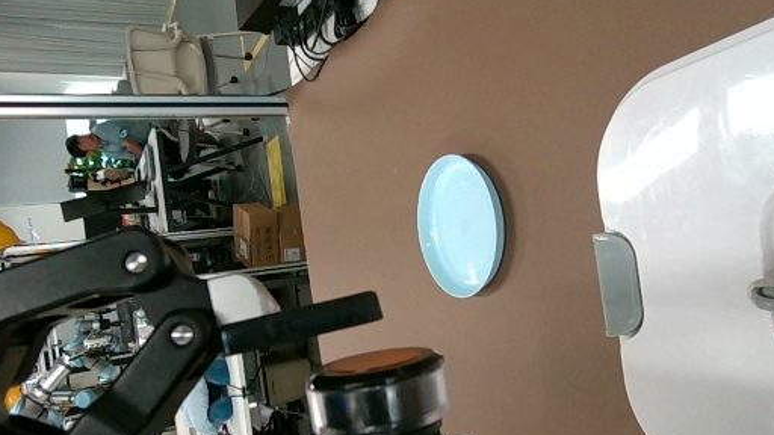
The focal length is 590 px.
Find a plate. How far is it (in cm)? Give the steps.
Pixel: (458, 204)
Opposite edges: (461, 157), (461, 296)
Apparent size = 296 − 157 = 139 px
True size ≈ 18.3 cm
Distance = focal length × true size ÷ apparent size = 590 × 18.3 ÷ 139 = 77.7 cm
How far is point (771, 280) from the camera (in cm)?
27.8
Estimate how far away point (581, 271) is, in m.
0.60
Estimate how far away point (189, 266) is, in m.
0.14
